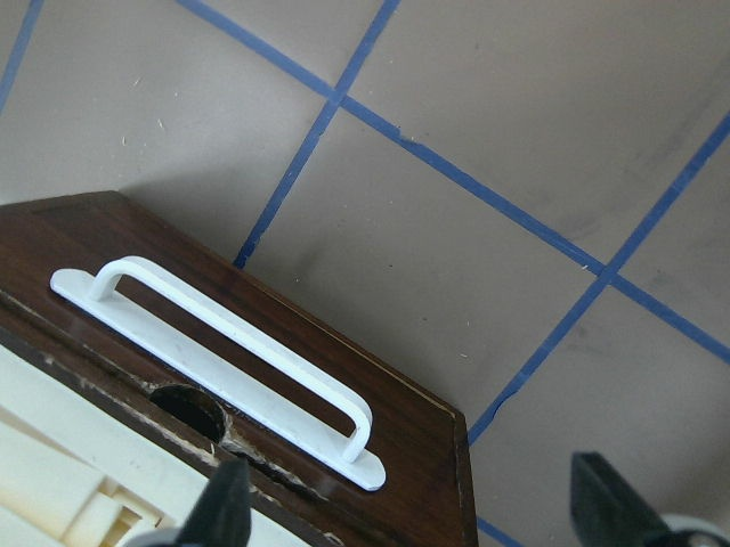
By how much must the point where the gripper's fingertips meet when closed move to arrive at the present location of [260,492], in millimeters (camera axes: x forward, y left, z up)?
(77, 60, -40)

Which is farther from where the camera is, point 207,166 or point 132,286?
point 207,166

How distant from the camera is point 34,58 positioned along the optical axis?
414mm

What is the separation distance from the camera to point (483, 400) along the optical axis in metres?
0.432

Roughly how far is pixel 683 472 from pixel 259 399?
355 millimetres

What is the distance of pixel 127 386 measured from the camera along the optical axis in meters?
0.246

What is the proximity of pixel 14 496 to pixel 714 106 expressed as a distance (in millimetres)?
444

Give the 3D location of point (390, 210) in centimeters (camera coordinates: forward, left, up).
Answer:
(40.4, -1.8, 5.0)

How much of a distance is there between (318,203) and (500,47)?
6.73 inches

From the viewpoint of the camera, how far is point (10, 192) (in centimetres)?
44.5

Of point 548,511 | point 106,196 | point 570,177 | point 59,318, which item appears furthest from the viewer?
point 548,511

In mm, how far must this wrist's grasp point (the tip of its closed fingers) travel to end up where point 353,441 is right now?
120

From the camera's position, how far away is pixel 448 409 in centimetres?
42.7

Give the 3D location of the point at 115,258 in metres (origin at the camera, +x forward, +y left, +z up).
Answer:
(0.332, 0.158, 0.011)

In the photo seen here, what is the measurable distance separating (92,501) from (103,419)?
4.0cm

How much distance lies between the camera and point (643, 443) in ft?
1.385

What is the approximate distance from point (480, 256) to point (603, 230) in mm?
90

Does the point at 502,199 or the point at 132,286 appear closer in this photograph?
the point at 132,286

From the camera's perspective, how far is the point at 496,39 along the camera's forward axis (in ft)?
1.200

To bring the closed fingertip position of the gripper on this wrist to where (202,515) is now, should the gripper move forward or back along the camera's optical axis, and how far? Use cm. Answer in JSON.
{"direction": "back", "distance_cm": 4.5}

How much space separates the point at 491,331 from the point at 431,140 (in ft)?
0.505

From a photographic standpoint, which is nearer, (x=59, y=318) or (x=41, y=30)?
(x=59, y=318)

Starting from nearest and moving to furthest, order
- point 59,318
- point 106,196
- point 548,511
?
point 59,318
point 106,196
point 548,511

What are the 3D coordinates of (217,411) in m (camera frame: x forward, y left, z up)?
(0.265, 0.075, -0.068)

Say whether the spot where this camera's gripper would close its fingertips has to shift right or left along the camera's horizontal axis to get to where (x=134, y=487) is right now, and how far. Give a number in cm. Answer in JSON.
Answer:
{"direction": "left", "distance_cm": 10.6}

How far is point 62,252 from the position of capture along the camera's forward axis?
11.90 inches

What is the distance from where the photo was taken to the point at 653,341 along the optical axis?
1.316ft
